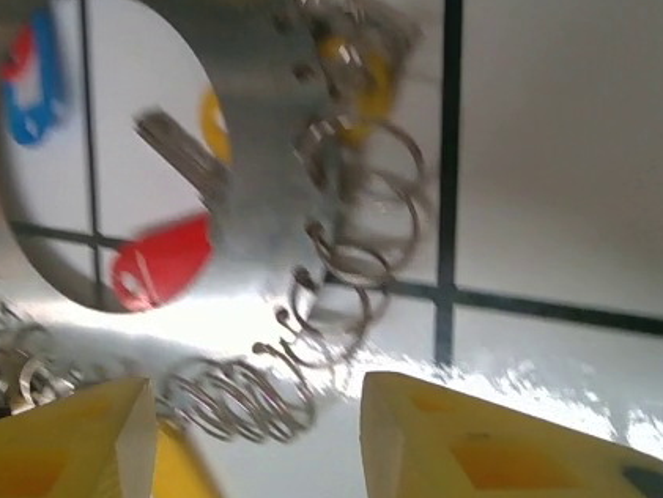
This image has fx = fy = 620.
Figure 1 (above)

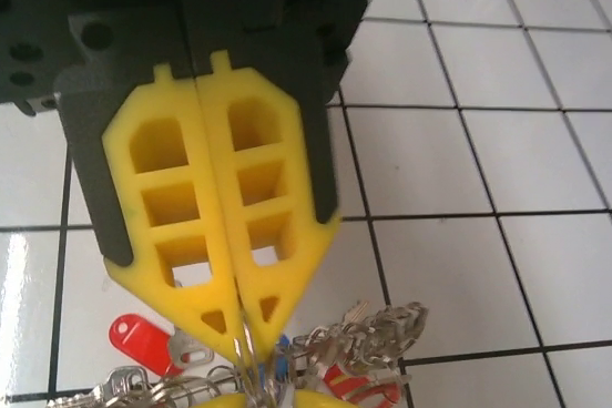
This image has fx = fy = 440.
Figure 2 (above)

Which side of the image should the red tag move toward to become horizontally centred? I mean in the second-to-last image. right
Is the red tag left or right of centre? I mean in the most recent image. left
